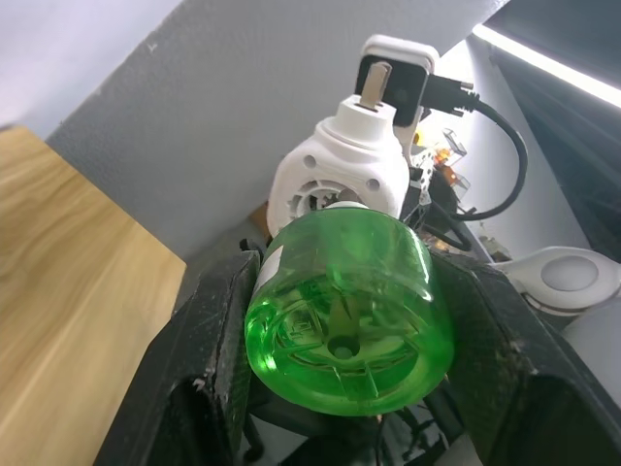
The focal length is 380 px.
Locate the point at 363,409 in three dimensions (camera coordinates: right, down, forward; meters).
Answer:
(0.012, 0.040, 0.087)

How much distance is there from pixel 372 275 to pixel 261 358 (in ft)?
0.10

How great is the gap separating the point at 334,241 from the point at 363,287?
1.4cm

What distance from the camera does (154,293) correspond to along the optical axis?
1.605 ft

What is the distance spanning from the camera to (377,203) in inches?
5.61

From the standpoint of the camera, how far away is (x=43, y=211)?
42.1 cm

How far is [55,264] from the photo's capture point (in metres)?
0.39

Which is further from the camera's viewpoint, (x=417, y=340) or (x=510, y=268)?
(x=510, y=268)

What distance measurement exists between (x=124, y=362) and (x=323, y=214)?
0.37 meters

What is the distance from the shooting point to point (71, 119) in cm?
66.3

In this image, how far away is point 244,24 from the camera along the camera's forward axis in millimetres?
643

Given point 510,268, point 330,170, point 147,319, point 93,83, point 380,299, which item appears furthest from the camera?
point 93,83

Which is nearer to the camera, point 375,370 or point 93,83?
point 375,370

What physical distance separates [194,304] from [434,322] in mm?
46

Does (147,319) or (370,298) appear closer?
(370,298)

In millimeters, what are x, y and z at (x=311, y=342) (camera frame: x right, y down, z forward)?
(0, 23, 81)

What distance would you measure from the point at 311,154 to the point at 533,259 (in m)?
0.27

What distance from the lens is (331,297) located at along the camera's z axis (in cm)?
7.5

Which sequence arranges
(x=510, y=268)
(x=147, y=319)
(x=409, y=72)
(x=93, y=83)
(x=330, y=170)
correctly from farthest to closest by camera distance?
(x=93, y=83) → (x=147, y=319) → (x=510, y=268) → (x=409, y=72) → (x=330, y=170)

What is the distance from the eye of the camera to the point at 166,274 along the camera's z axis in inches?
21.24

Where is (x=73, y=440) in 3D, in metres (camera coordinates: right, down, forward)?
(-0.185, 0.162, 0.295)

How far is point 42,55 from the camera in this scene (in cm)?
37.9

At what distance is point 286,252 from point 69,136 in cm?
74.9
